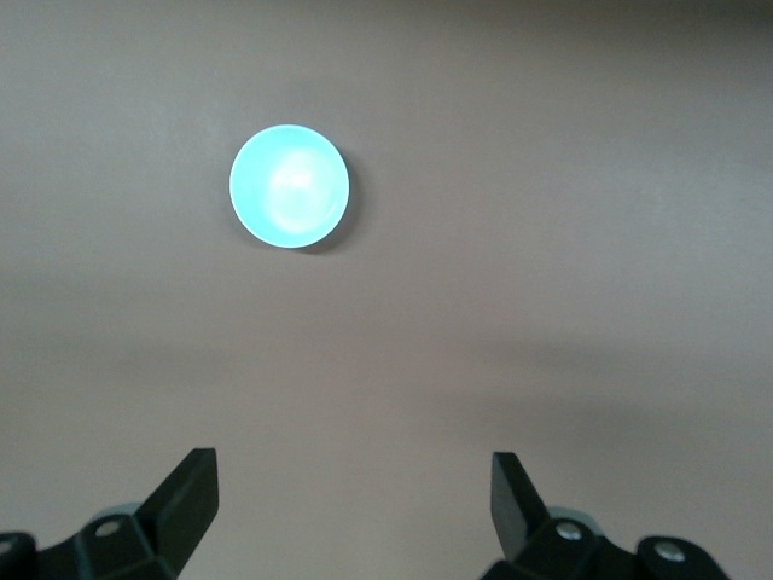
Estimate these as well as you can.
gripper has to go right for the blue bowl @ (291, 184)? no
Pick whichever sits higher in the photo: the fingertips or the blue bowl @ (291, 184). The blue bowl @ (291, 184).
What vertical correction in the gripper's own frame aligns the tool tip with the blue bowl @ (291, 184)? 13.5 cm up.
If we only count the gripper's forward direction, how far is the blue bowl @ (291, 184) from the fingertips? 35.5 cm forward.
